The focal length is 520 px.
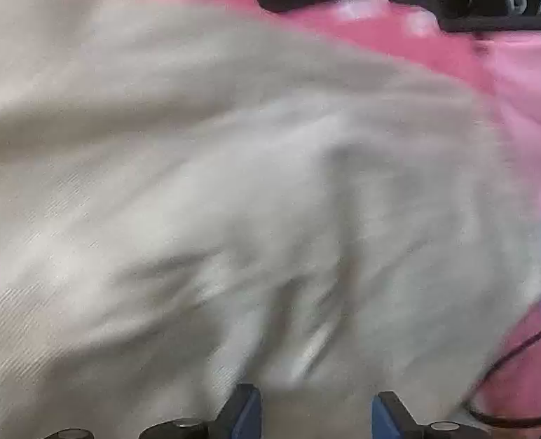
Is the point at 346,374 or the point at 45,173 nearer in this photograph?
the point at 45,173

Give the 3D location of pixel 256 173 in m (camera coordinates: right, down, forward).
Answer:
(-0.005, -0.016, 0.181)

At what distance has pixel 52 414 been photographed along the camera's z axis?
0.362ft

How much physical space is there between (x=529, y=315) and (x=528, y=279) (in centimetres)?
2.4

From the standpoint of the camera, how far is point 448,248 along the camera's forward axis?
0.844 feet

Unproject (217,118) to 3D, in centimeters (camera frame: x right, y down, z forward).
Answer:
(-1.8, -3.5, 17.8)

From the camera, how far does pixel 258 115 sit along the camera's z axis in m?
0.194

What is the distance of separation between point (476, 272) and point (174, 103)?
0.614 ft

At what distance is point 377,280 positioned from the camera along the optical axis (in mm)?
211

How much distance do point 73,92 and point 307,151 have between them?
0.096 m

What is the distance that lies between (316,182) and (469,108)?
0.193 meters

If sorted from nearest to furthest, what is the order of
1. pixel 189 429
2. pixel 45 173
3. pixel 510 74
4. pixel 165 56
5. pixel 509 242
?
1. pixel 189 429
2. pixel 45 173
3. pixel 165 56
4. pixel 509 242
5. pixel 510 74

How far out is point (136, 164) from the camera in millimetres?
149

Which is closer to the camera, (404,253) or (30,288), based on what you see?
(30,288)

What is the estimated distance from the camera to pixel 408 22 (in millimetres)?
335

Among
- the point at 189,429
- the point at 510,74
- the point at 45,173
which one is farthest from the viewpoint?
the point at 510,74

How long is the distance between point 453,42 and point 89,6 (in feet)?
0.985

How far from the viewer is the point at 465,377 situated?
9.51 inches

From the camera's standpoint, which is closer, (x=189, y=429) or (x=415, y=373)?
(x=189, y=429)

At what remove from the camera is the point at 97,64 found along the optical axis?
0.153m

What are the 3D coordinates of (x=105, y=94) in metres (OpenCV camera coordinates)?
(-0.050, -0.038, 0.151)

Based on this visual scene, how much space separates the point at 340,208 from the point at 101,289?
109mm

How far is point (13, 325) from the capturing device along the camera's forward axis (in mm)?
108
